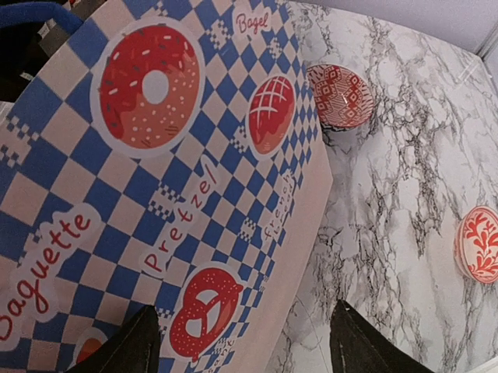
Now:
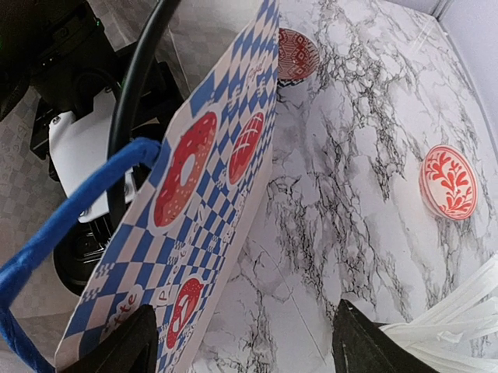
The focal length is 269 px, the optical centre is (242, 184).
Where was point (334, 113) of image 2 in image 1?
[380, 162]
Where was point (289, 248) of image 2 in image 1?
[323, 299]
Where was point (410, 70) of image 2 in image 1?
[455, 117]
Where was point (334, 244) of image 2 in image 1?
[366, 298]
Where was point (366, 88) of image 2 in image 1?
[413, 136]
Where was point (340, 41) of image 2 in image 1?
[390, 81]
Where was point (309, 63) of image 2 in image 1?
[361, 107]
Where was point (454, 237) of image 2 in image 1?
[478, 295]
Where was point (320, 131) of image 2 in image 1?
[366, 181]
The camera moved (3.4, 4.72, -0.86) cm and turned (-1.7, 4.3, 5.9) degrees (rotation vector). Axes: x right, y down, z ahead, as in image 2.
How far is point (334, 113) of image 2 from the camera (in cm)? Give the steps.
Match in image 1: (380, 162)
Lens distortion: too large to triangulate
Depth ≈ 39.9 cm
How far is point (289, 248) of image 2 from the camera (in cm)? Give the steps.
Match in image 1: (323, 299)
Lens distortion: too large to triangulate
Depth ≈ 33.3 cm
